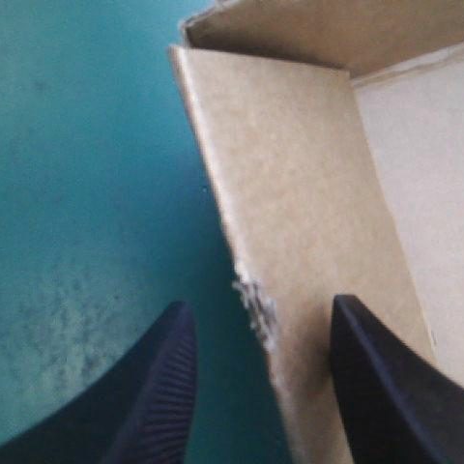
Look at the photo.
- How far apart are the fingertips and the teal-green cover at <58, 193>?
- around 5.8in
